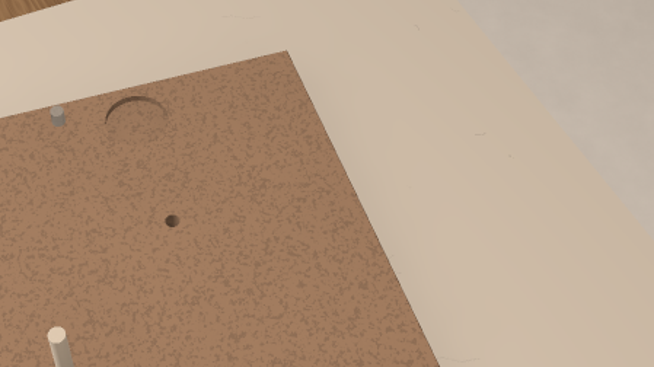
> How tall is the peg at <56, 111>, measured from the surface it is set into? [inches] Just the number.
0.3
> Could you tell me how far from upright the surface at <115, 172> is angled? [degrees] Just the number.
90
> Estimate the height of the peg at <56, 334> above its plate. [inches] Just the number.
1.6
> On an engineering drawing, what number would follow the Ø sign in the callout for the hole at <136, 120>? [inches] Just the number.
1.1
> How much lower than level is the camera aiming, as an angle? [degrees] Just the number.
55
